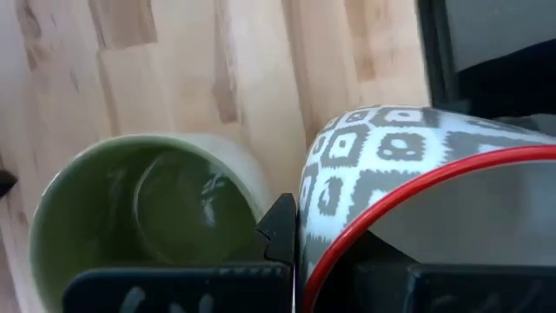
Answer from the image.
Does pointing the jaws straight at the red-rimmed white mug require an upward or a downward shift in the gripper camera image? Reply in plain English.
In the camera picture, the jaws need to travel toward the red-rimmed white mug by going up.
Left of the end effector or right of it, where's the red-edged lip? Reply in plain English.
The side of the gripper that the red-edged lip is on is the right.
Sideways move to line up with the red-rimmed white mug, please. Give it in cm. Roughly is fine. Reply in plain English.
Relative to the jaws, the side-to-side position of the red-rimmed white mug is 3 cm to the right.
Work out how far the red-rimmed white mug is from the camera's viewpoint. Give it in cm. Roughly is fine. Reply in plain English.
The scene depth at the red-rimmed white mug is 6 cm.
